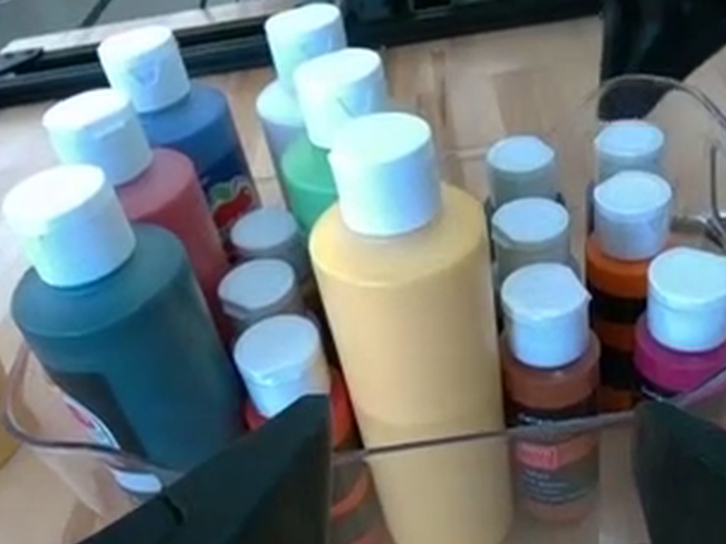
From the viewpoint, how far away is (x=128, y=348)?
0.215m

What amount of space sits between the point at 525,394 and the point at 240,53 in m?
0.525

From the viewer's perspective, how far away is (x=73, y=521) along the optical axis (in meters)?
0.334

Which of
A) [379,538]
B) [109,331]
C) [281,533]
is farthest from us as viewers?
[379,538]

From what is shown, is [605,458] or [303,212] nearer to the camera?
[605,458]

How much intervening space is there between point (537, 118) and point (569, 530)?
33.7 cm

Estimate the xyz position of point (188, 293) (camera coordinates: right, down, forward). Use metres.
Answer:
(-0.050, 0.006, 0.227)

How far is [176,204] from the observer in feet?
0.838

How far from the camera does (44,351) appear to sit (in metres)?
0.217

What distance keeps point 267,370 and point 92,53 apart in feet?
1.941

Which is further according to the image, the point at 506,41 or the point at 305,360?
the point at 506,41

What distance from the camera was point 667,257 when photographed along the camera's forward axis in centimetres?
23.9

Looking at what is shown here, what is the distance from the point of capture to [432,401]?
0.225m

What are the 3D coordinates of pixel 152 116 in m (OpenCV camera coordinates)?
(-0.078, -0.058, 0.297)

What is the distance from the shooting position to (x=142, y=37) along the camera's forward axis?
0.984 ft

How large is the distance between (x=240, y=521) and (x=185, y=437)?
0.176 metres

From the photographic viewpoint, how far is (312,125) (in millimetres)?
252

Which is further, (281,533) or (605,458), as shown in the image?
(605,458)

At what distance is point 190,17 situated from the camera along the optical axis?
79.4 cm

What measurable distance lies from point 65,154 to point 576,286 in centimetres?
16.5

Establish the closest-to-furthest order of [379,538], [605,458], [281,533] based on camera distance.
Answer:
1. [281,533]
2. [605,458]
3. [379,538]

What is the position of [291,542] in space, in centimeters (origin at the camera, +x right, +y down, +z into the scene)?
(-0.8, 2.9, 8.4)

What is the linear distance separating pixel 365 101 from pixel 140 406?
0.372ft
